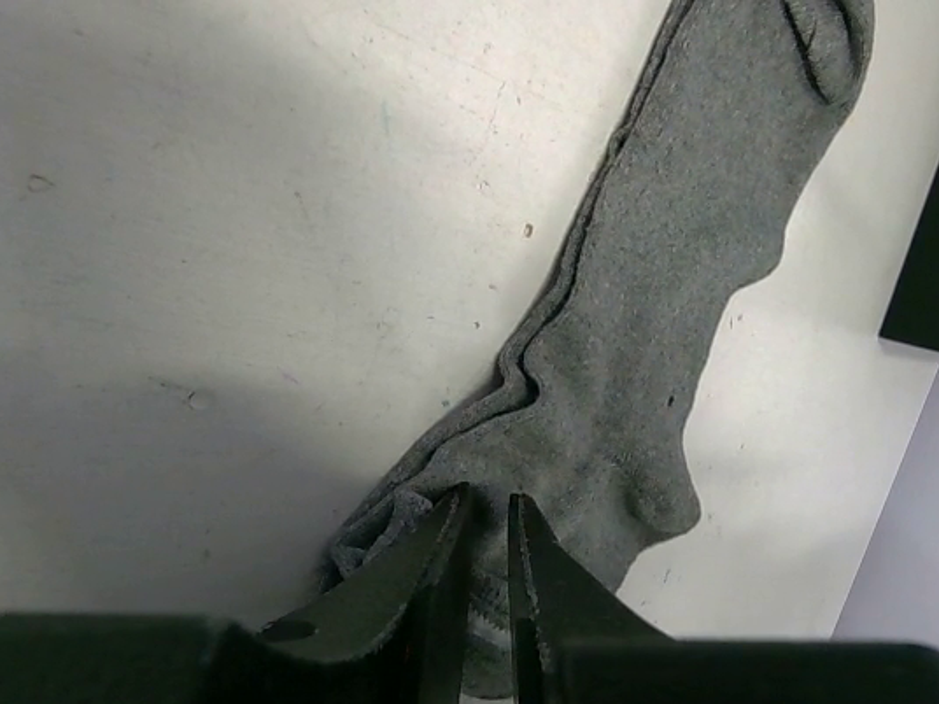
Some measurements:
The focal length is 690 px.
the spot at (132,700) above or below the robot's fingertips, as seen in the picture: Below.
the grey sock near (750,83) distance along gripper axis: 92 mm.
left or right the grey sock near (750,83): Right.
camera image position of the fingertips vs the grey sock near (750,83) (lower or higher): Lower.
